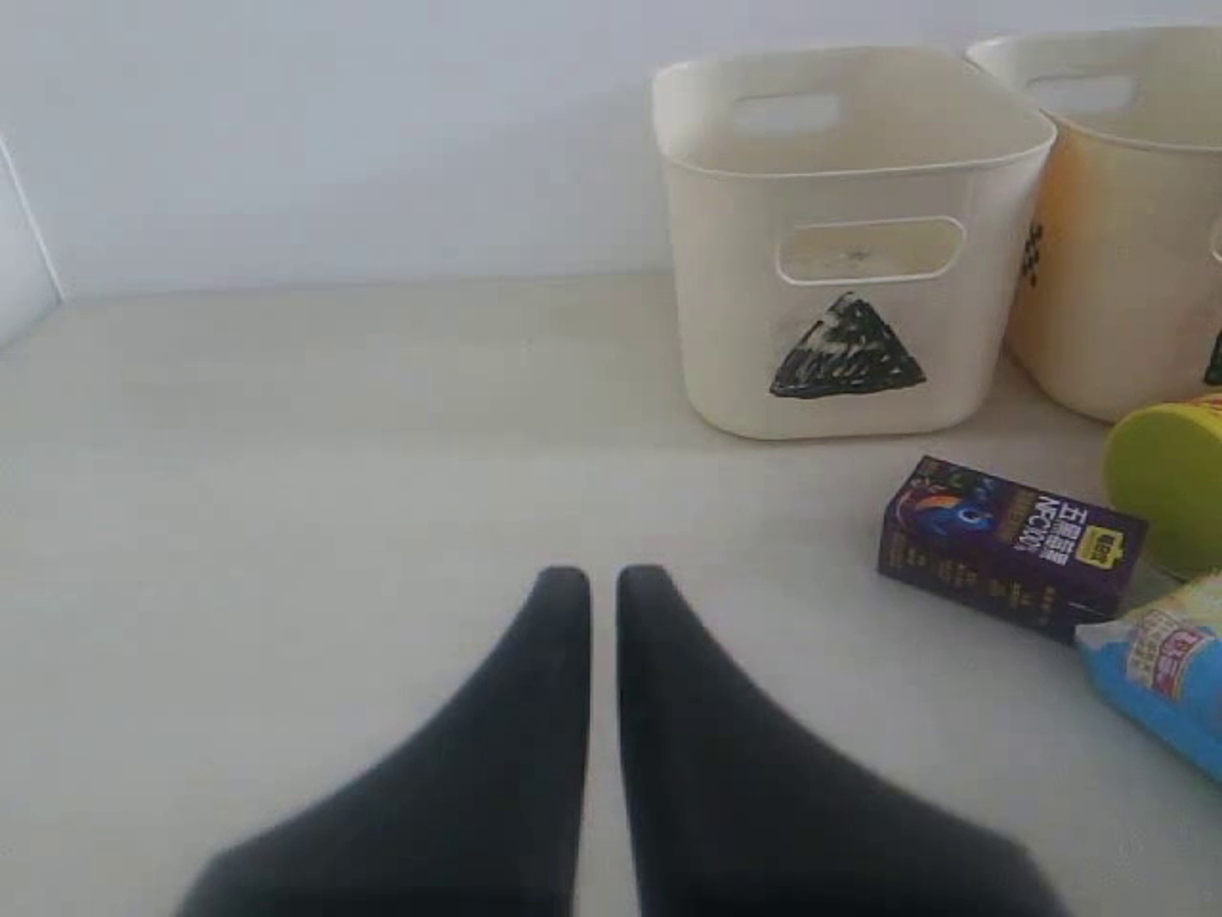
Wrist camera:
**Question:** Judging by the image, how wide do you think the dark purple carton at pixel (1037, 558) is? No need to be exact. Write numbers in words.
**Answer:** five centimetres

